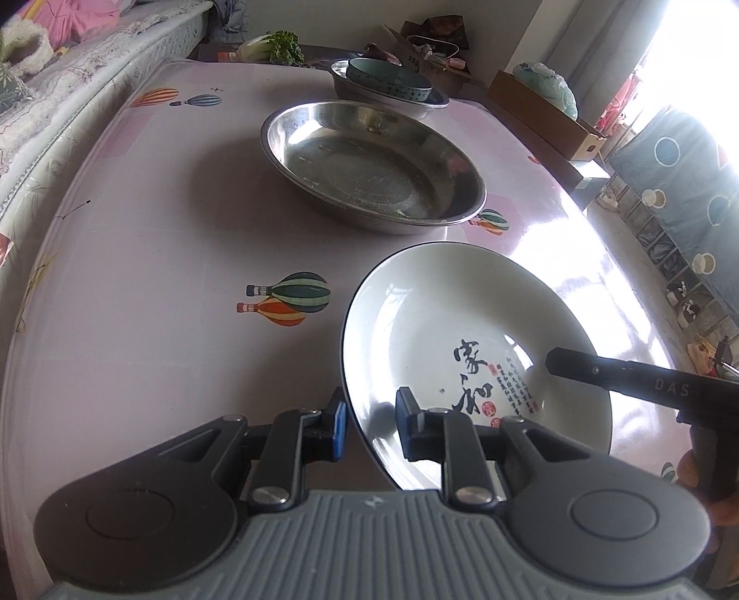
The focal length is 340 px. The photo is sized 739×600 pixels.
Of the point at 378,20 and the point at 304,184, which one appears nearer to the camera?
the point at 304,184

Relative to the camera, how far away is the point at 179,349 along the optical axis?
163 mm

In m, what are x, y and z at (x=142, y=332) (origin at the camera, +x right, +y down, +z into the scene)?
(-0.127, 0.010, 0.160)

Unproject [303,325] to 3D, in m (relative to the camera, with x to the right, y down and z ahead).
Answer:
(-0.039, 0.006, 0.195)

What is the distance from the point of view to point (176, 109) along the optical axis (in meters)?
0.29

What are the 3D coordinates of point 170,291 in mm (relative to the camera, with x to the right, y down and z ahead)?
(-120, -14, 179)

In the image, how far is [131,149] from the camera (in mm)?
238

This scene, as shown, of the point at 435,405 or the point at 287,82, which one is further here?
the point at 287,82

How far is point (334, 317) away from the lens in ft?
0.67

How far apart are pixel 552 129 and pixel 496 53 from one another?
0.77 m

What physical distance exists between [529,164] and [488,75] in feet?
4.28

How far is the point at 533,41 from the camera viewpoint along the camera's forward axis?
1083mm

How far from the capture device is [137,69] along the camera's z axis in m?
0.46

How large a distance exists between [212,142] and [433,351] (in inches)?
10.70

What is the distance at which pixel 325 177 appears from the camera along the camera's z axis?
0.28m

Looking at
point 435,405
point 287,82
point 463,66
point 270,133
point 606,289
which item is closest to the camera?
point 435,405

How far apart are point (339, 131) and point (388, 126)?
5.3 cm

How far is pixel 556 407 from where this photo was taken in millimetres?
190

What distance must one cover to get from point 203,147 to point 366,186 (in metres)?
0.16

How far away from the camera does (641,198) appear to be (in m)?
1.79

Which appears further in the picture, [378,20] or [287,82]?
[378,20]

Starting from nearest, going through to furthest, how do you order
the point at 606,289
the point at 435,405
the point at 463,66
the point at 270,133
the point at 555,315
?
the point at 435,405 → the point at 555,315 → the point at 270,133 → the point at 606,289 → the point at 463,66

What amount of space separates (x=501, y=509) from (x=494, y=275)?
7.07 inches
